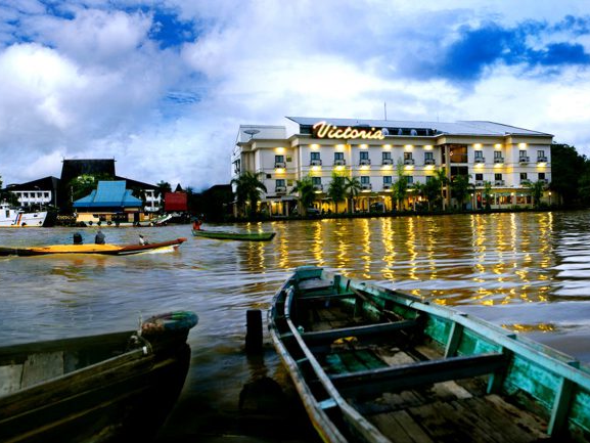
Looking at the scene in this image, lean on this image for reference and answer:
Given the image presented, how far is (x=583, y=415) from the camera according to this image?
9.51 feet

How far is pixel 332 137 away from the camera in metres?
58.9

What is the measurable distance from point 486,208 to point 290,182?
1107 inches

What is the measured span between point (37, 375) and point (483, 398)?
494 centimetres

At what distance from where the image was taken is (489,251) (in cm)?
1678

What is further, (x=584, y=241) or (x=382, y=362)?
(x=584, y=241)

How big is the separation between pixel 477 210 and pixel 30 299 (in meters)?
58.3

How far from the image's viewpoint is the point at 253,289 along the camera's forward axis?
37.9ft

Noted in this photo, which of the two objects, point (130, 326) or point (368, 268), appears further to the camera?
point (368, 268)

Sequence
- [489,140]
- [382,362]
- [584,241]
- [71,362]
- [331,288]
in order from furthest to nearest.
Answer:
[489,140] → [584,241] → [331,288] → [71,362] → [382,362]

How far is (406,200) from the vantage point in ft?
209

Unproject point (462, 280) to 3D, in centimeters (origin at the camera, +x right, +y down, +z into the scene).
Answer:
(421, 149, 1101)

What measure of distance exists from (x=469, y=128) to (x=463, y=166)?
8.88m

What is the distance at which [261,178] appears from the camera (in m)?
59.2

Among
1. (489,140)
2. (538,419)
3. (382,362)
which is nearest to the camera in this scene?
(538,419)

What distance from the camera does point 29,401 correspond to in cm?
322

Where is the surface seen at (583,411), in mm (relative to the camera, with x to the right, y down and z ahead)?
(1937, 1278, 2901)

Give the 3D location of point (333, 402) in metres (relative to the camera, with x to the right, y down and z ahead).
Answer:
(0.26, 1.21, 2.99)

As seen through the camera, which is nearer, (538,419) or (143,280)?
(538,419)

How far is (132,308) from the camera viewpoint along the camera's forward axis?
1010 cm

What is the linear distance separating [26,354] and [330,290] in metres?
4.73

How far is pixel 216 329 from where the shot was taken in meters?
7.85

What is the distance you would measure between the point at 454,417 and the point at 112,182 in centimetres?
6785
